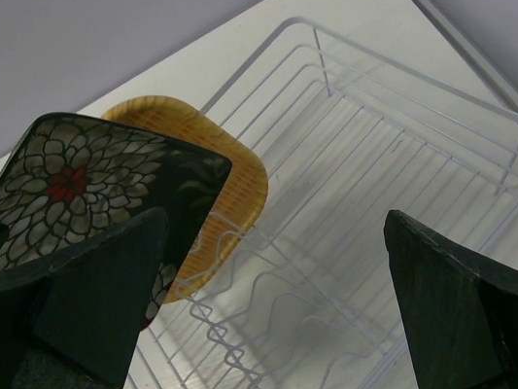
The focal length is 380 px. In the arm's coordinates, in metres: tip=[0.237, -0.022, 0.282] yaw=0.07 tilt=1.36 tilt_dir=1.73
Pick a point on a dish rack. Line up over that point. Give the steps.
Dish rack: at (359, 136)
Going straight down, the gripper lands at: (388, 306)
Offset right in the picture ≈ -0.013 m
Offset up in the picture ≈ 0.195 m
Picture right, in the arm's axes = (cos(yaw), sin(yaw)) = (cos(0.07), sin(0.07)) = (0.998, 0.070)
Picture up, in the arm's axes = (-sin(yaw), cos(yaw)) = (-0.070, 0.998)
Move = offset right × picture right + offset up × picture up = -0.013 × (0.998, 0.070) + 0.195 × (-0.070, 0.998) = (-0.027, 0.194) m
New position = tip + move = (0.237, -0.022) + (-0.027, 0.194) = (0.210, 0.172) m
Distance to move = √((-0.027)² + 0.194²) = 0.196 m
Lined up already (within 0.02 m)? 0.196 ≥ 0.02, so no
